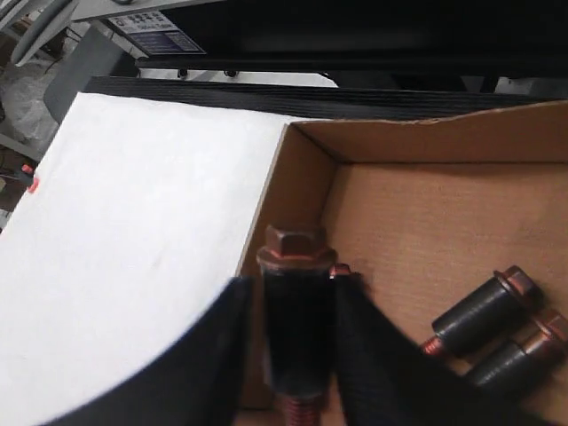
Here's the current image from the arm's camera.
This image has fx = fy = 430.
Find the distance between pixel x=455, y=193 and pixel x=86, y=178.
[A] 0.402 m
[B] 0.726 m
[A]
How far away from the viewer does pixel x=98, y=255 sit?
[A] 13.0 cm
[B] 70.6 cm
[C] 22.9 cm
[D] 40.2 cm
[D]
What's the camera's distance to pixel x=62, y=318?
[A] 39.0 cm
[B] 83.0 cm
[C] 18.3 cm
[A]
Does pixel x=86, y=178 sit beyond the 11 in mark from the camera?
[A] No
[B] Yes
[B]
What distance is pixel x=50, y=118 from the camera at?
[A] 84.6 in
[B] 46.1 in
[A]
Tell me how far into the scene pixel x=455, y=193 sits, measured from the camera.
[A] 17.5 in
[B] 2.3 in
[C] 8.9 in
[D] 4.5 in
[C]
